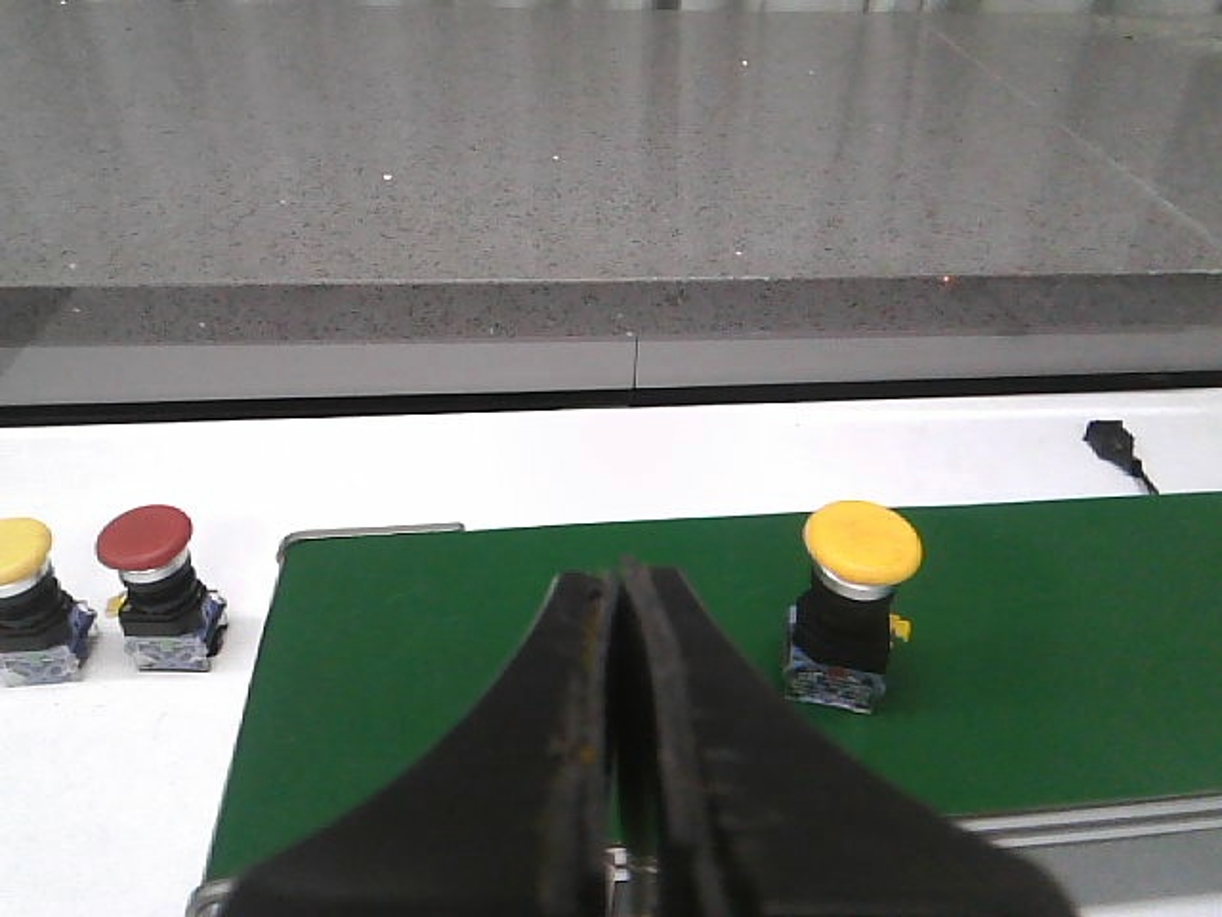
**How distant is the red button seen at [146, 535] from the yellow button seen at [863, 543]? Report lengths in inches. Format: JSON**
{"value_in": 11.6}

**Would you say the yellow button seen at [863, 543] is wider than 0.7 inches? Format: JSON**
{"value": true}

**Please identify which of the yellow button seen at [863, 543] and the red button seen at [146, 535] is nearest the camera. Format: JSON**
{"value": "yellow button"}

